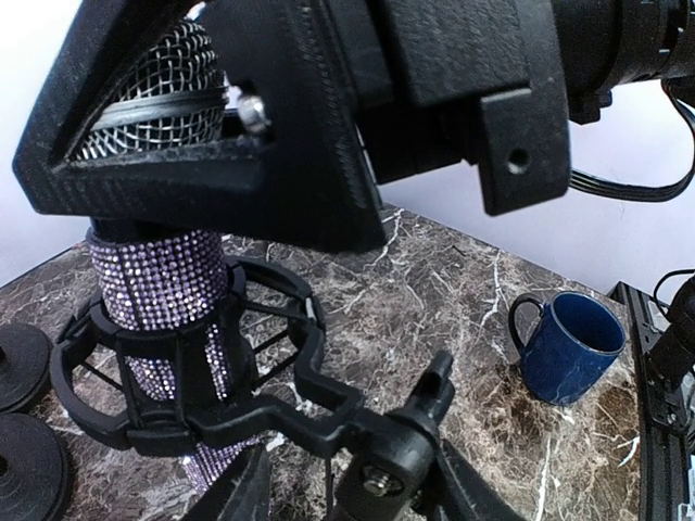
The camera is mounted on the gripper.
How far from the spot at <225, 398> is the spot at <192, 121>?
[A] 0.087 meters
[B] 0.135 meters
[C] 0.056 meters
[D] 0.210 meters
A
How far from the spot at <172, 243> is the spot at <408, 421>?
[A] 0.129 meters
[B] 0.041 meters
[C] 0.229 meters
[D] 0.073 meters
D
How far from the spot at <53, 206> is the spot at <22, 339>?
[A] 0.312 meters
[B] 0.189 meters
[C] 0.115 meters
A
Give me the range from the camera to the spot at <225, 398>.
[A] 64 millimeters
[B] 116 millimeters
B
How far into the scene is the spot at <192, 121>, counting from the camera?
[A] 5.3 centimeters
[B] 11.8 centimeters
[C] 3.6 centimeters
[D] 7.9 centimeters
D
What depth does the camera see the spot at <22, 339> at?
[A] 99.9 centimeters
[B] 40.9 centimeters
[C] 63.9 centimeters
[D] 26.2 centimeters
D
